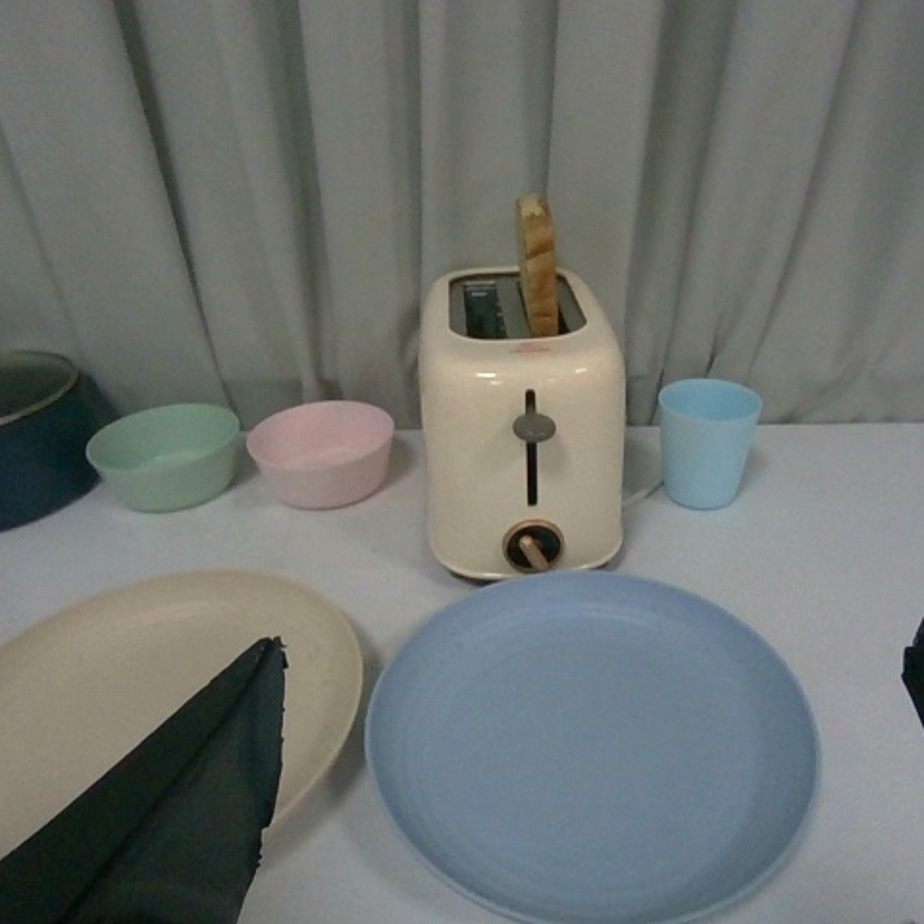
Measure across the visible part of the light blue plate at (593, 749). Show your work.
Physical span ≈ 21.8 cm
Edges: (366, 747), (817, 747)
Span in the image = 817 - 366 = 451 px
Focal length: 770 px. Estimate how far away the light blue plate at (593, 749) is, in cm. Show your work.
Distance = focal length * physical span / span in the image = 770 * 21.8 / 451 = 37.2 cm
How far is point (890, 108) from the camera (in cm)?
56.0
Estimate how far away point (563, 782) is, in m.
0.38
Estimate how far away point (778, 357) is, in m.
0.67
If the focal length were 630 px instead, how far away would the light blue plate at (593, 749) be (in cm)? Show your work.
Distance = focal length * physical span / span in the image = 630 * 21.8 / 451 = 30.5 cm
